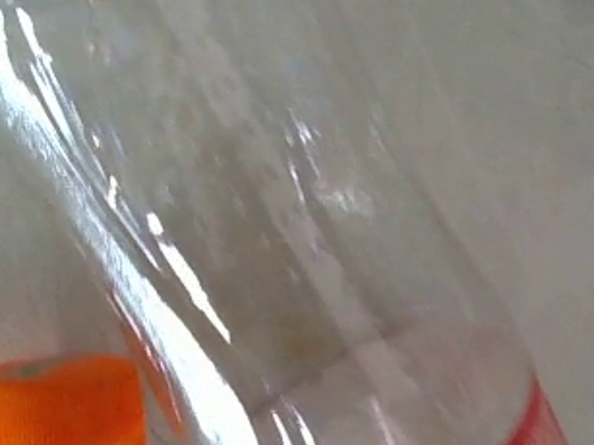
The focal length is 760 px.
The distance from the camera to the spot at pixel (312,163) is 16 cm.
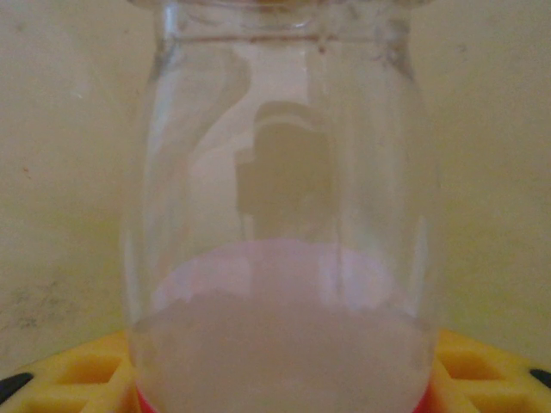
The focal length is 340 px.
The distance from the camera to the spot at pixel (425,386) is 6 cm.
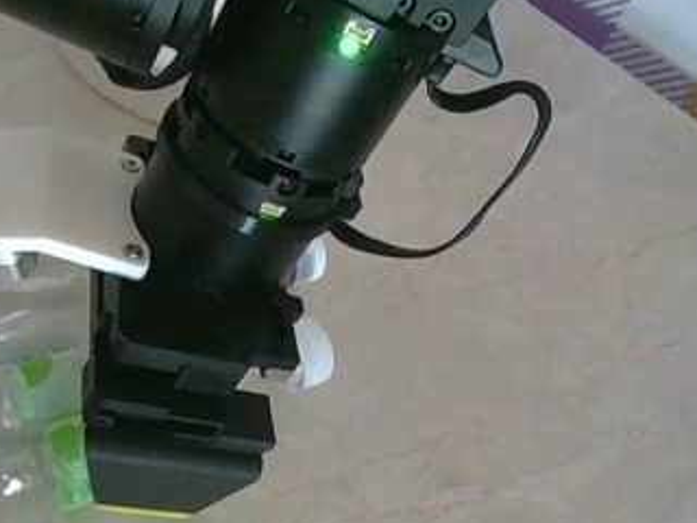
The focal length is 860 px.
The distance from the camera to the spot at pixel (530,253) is 54 cm.
